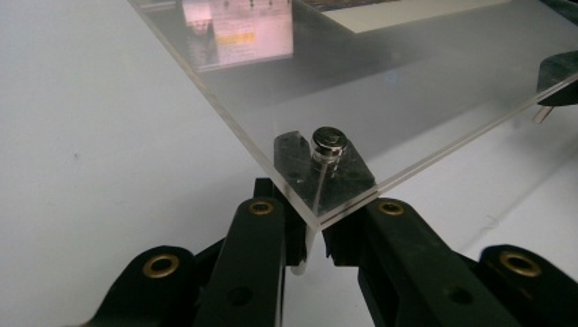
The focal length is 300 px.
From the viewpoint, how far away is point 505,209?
181 millimetres

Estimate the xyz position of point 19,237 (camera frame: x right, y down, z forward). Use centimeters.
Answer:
(-10.2, 2.8, 11.1)

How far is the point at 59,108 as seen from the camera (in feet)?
0.474

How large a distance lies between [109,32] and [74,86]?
0.049m

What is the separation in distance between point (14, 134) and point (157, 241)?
8.3 cm

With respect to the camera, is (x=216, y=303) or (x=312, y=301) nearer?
(x=216, y=303)

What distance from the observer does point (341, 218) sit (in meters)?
0.074

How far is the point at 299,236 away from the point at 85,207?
98 millimetres

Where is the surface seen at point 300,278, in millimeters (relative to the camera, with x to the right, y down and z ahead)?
(5, 50, 129)

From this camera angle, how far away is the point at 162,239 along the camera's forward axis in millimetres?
124

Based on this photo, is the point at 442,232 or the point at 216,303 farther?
the point at 442,232

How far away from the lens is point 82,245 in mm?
115

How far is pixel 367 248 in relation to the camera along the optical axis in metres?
0.075

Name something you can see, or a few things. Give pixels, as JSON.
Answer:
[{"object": "steel pin", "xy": [329, 146]}]

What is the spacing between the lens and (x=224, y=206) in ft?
0.453

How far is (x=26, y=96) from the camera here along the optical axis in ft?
0.470

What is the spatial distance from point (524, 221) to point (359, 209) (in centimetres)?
16.3

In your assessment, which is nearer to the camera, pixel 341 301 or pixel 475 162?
pixel 341 301
